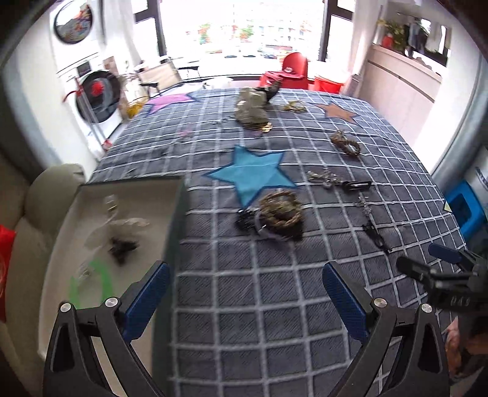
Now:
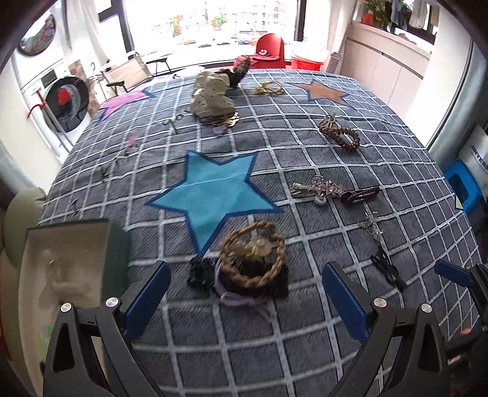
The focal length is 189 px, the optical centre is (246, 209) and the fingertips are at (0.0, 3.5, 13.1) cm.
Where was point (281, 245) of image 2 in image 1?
[299, 206]
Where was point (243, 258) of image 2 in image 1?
[275, 209]
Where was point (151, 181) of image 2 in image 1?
[206, 161]
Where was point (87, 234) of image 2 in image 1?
[152, 189]
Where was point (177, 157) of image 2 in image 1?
[226, 148]
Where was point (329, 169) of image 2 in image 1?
[335, 167]
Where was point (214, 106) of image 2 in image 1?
[254, 116]
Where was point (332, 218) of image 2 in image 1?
[335, 197]
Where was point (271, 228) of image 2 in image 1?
[293, 196]
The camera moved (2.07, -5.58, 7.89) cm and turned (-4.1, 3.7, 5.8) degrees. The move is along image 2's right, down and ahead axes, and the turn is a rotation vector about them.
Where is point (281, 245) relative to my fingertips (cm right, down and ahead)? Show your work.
In image 1: (299, 206)
Lens distortion: small
With the camera's turn undone = (299, 206) rotated by (4.1, -3.7, -5.8) degrees = (285, 188)
Parallax in y = 188 - 245 = -57 px
Pixels from centre = 188 - 209 = -21 px
Depth = (focal length × move down - pixels from centre × move ahead) / parallax = (189 × (-5.58) - (-21) × 7.89) / (-57) = (-1054.62 - (-165.69)) / (-57) = -888.93 / (-57) = 15.6 cm
Right of the camera = (x - centre x) × depth / focal length = (281 - 246) × 15.6 / 189 = 2.9 cm
Down from the camera = (y - centre y) × depth / focal length = (245 - 209) × 15.6 / 189 = 3.0 cm
Offset = (right, down, depth) - fingertips = (2.9, 3.0, 15.6) - (0.0, 3.5, 13.1) = (2.9, -0.5, 2.5) cm
Is that point where the fingertips would close? no
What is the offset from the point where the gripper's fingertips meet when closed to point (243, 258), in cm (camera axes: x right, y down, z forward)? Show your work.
In image 1: (275, 209)
Lens distortion: small
With the camera's turn undone = (275, 209) rotated by (4.1, -3.7, -5.8) degrees = (262, 193)
Parallax in y = 193 - 258 = -65 px
Pixels from centre = 193 - 209 = -16 px
Depth = (focal length × move down - pixels from centre × move ahead) / parallax = (189 × (-5.58) - (-16) × 7.89) / (-65) = (-1054.62 - (-126.24)) / (-65) = -928.38 / (-65) = 14.3 cm
Right of the camera = (x - centre x) × depth / focal length = (243 - 246) × 14.3 / 189 = -0.2 cm
Down from the camera = (y - centre y) × depth / focal length = (258 - 209) × 14.3 / 189 = 3.7 cm
Offset = (right, down, depth) - fingertips = (-0.2, 3.7, 14.3) - (0.0, 3.5, 13.1) = (-0.2, 0.2, 1.2) cm
Is that point where the fingertips would close? maybe
